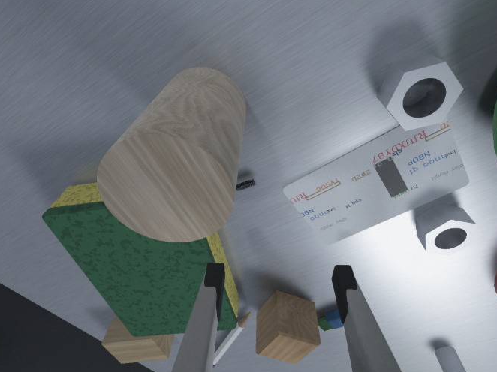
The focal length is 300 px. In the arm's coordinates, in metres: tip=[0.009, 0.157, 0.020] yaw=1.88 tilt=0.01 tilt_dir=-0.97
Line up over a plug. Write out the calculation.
Plug: at (330, 320)
Spot straight below the gripper: (275, 197)
Error right in the image ~ 0.046 m
Error up in the image ~ -0.110 m
Image right, in the arm's axes = (cos(yaw), sin(yaw)) = (cos(1.88), sin(1.88)) = (-0.304, 0.953)
Image up, in the arm's axes = (-sin(yaw), cos(yaw)) = (-0.953, -0.304)
Move = error right * image right + error up * image up = 0.046 * (-0.304, 0.953) + (-0.110) * (-0.953, -0.304) = (0.091, 0.077) m
Target = tip + move = (0.009, 0.157) + (0.091, 0.077) = (0.100, 0.234) m
Distance to move = sqrt(0.091**2 + 0.077**2) = 0.119 m
Lined up before moving (within 0.02 m)? 0.119 >= 0.02, so no
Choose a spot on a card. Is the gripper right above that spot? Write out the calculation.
Card: at (379, 181)
Spot straight below the gripper: (275, 197)
Error right in the image ~ 0.055 m
Error up in the image ~ 0.013 m
Image right, in the arm's axes = (cos(yaw), sin(yaw)) = (cos(1.88), sin(1.88)) = (-0.304, 0.953)
Image up, in the arm's axes = (-sin(yaw), cos(yaw)) = (-0.953, -0.304)
Move = error right * image right + error up * image up = 0.055 * (-0.304, 0.953) + 0.013 * (-0.953, -0.304) = (-0.029, 0.048) m
Target = tip + move = (0.009, 0.157) + (-0.029, 0.048) = (-0.020, 0.205) m
Distance to move = sqrt((-0.029)**2 + 0.048**2) = 0.056 m
Lined up (within 0.02 m)? 0.056 >= 0.02, so no
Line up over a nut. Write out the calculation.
Nut: at (432, 100)
Spot straight below the gripper: (275, 197)
Error right in the image ~ 0.064 m
Error up in the image ~ 0.060 m
Image right, in the arm's axes = (cos(yaw), sin(yaw)) = (cos(1.88), sin(1.88)) = (-0.304, 0.953)
Image up, in the arm's axes = (-sin(yaw), cos(yaw)) = (-0.953, -0.304)
Move = error right * image right + error up * image up = 0.064 * (-0.304, 0.953) + 0.060 * (-0.953, -0.304) = (-0.077, 0.043) m
Target = tip + move = (0.009, 0.157) + (-0.077, 0.043) = (-0.068, 0.200) m
Distance to move = sqrt((-0.077)**2 + 0.043**2) = 0.088 m
Lined up before moving (within 0.02 m)? 0.088 >= 0.02, so no
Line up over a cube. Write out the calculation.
Cube: at (287, 328)
Spot straight below the gripper: (275, 197)
Error right in the image ~ 0.011 m
Error up in the image ~ -0.087 m
Image right, in the arm's axes = (cos(yaw), sin(yaw)) = (cos(1.88), sin(1.88)) = (-0.304, 0.953)
Image up, in the arm's axes = (-sin(yaw), cos(yaw)) = (-0.953, -0.304)
Move = error right * image right + error up * image up = 0.011 * (-0.304, 0.953) + (-0.087) * (-0.953, -0.304) = (0.080, 0.037) m
Target = tip + move = (0.009, 0.157) + (0.080, 0.037) = (0.089, 0.194) m
Distance to move = sqrt(0.080**2 + 0.037**2) = 0.088 m
Lined up before moving (within 0.02 m)? 0.088 >= 0.02, so no
